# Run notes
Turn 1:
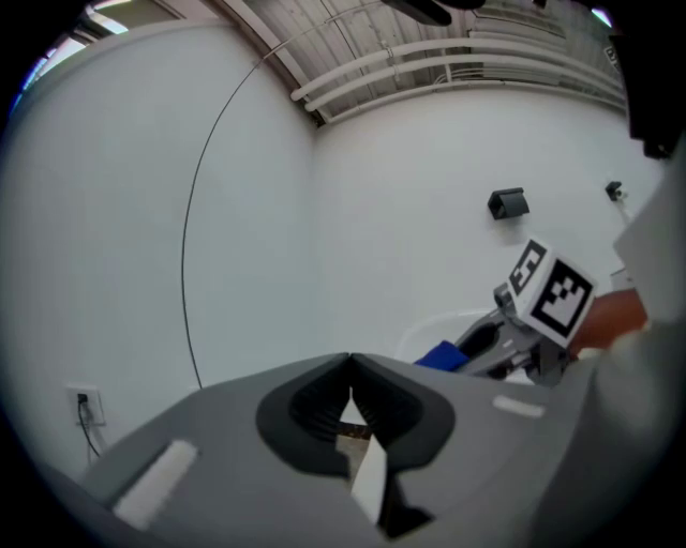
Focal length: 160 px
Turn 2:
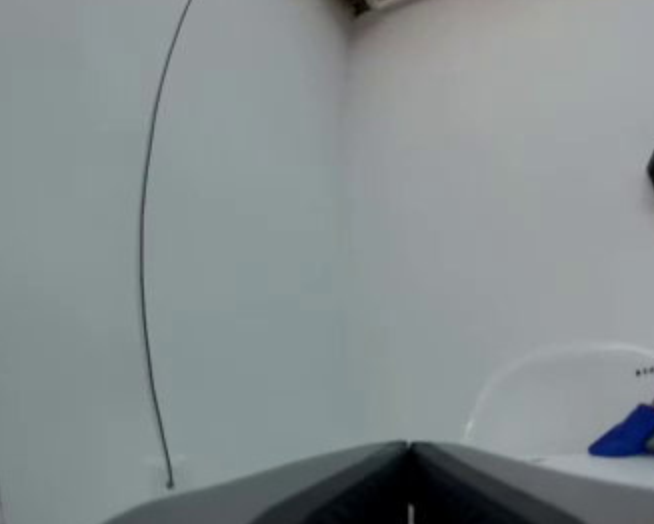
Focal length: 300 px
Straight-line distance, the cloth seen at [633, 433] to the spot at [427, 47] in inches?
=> 66.4 in
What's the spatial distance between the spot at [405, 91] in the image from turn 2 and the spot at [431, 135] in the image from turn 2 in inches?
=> 12.7 in
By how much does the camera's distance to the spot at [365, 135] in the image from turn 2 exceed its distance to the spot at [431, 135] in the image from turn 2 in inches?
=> 7.8 in
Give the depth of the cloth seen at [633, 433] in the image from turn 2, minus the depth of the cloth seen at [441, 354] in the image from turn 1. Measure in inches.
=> 1.4 in
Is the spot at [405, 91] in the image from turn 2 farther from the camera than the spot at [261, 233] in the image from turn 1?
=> yes
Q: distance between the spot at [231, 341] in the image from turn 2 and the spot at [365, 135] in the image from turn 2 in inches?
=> 41.6 in
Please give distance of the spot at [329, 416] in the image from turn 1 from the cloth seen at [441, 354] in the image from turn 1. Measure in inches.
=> 6.3 in
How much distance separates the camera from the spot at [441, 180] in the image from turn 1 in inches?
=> 33.0 in
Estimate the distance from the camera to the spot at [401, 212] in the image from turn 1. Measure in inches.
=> 35.7 in
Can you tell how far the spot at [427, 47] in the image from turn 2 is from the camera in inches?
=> 50.9 in
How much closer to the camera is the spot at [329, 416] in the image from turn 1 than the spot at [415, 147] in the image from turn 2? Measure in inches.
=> 42.4 in
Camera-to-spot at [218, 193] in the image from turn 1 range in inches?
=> 19.6 in
